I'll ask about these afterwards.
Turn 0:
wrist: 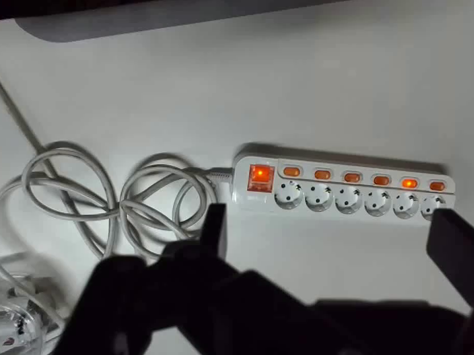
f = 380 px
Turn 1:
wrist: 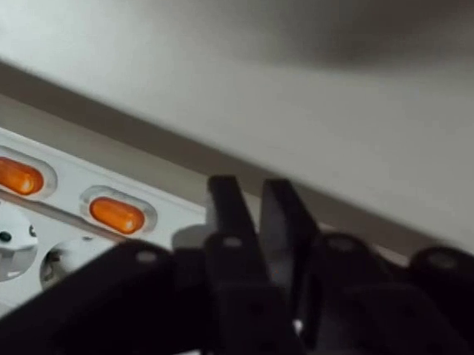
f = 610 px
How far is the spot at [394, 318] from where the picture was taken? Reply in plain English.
From the viewpoint of this photo, the spot at [394, 318] is 102 millimeters away.
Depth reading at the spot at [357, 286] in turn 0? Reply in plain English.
The distance between the lens and the spot at [357, 286] in turn 0 is 580 millimeters.
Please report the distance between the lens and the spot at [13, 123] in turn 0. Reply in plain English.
Measured from the camera, the spot at [13, 123] in turn 0 is 480 millimeters away.
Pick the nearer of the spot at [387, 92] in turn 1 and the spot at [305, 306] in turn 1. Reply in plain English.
Of the spot at [387, 92] in turn 1 and the spot at [305, 306] in turn 1, the one in front from the camera's view is the spot at [305, 306] in turn 1.
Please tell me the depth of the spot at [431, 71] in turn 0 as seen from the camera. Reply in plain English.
Along the camera's viewing axis, the spot at [431, 71] in turn 0 is 513 millimeters out.
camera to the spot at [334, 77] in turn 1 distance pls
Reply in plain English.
Along the camera's viewing axis, the spot at [334, 77] in turn 1 is 257 millimeters out.
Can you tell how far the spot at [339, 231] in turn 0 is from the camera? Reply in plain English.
The z-distance from the camera to the spot at [339, 231] in turn 0 is 556 millimeters.
